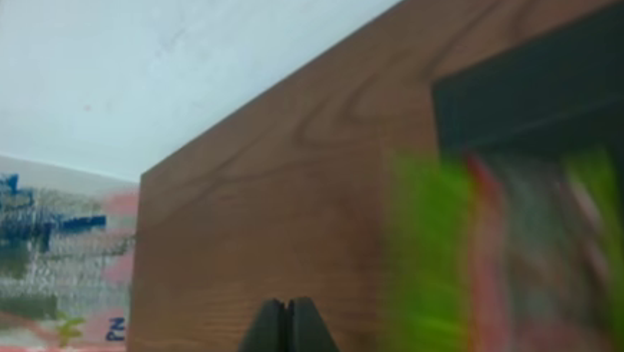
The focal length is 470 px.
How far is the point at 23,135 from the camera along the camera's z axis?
2.955 feet

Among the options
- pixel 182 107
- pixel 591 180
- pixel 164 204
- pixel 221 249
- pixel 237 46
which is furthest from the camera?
pixel 164 204

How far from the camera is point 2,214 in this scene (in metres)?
0.998

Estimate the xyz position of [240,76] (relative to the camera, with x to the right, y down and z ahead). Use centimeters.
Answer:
(-10.6, -14.5, 67.3)

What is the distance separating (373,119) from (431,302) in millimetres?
200

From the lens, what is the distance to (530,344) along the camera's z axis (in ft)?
1.171

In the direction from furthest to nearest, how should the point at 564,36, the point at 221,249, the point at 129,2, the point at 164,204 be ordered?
the point at 164,204 > the point at 221,249 > the point at 129,2 > the point at 564,36

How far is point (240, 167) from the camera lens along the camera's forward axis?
69.7 cm

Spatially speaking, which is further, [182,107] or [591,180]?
[182,107]

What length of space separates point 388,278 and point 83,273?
901mm

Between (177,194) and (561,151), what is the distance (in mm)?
646

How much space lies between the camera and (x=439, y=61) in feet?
1.528

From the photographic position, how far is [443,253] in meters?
0.421

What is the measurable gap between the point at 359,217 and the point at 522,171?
0.175 meters

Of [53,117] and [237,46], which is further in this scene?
[53,117]

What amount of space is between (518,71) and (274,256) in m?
0.352

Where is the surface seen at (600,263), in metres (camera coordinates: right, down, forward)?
(0.198, 0.060, 0.334)

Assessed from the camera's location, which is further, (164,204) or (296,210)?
(164,204)

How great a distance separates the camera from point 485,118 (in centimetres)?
41.7

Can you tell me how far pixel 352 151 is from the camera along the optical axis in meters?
0.530

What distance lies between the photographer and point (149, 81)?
0.691 meters

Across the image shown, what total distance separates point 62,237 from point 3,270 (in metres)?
0.140

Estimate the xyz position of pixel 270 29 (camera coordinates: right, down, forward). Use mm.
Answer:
(-52, -183, 574)
